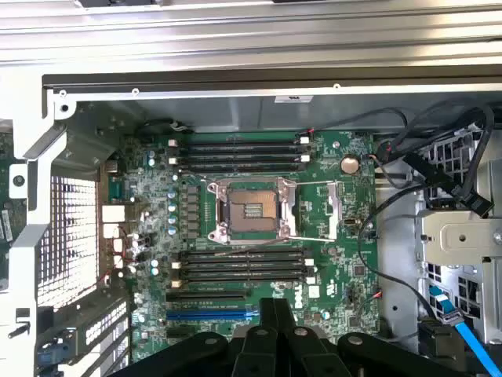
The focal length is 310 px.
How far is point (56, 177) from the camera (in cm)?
25.5
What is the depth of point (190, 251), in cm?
35.3
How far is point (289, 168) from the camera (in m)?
0.36
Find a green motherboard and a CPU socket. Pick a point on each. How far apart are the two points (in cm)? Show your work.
Green motherboard: at (239, 219), depth ≈ 35.8 cm
CPU socket: at (253, 206), depth ≈ 35.8 cm
Difference in the image plane ≈ 2.2 cm
Depth difference = 35.8 - 35.8 = 0.0 cm
Total distance = √(difference in the image plane² + depth difference²) = √(2.2² + 0.0²) = 2.2 cm
